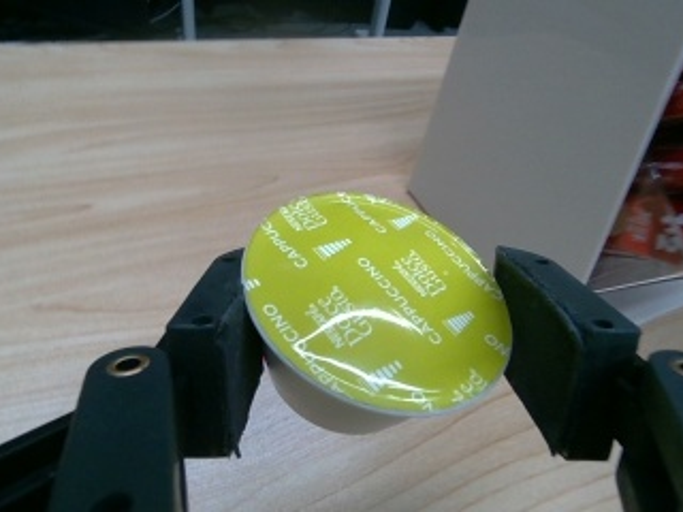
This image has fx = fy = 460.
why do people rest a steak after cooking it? so it keeps more of its juices
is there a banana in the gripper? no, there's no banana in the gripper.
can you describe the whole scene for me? two black gripper fingers are holding a coffee capsule with a green lid and a pale body over a light wood-grain surface. a plain grey-white panel stands to the right, with some red and orange packaging partly visible behind it. the background at the top is dark.
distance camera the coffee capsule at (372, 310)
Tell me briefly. The camera is 7.4 cm from the coffee capsule at (372, 310).
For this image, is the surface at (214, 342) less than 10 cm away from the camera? yes
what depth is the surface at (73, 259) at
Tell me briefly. Depth: 20.4 cm.
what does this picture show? a robot gripper is holding a cappuccino capsule with a shiny yellow-green lid above a light wood surface.
